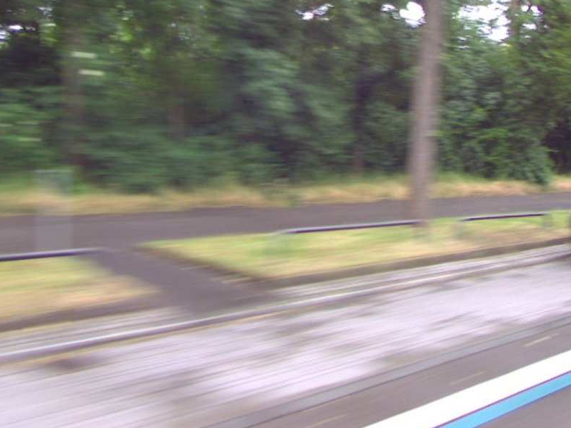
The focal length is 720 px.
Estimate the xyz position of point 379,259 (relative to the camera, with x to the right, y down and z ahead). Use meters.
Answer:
(1.14, 0.53, 9.14)

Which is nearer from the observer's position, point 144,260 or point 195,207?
point 144,260

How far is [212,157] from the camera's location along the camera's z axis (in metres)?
15.3

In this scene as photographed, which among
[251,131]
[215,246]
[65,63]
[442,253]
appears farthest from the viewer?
[251,131]

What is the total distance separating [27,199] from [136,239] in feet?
8.85

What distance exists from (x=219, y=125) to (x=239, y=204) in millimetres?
2071

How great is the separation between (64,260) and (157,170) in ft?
20.6

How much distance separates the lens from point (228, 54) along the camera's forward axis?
14.4 metres

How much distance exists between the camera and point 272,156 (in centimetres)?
1714

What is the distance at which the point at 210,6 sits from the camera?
1386 cm

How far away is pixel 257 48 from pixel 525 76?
14593 mm

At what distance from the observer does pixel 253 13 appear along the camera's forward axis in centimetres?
1492

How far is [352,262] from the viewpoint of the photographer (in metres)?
8.77

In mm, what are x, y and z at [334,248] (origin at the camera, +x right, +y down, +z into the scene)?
(617, 418, 9541)

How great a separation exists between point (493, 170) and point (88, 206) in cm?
1795

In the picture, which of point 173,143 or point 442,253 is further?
point 173,143

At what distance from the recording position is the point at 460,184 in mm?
21349

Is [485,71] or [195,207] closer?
[195,207]

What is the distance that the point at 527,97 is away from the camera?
2561 cm

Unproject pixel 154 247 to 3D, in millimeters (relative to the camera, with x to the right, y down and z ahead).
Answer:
(-1725, 425, 9424)

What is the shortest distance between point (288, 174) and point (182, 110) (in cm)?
301

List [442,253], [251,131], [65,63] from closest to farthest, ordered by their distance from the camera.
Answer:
[442,253] → [65,63] → [251,131]

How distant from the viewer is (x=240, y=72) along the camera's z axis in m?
16.2
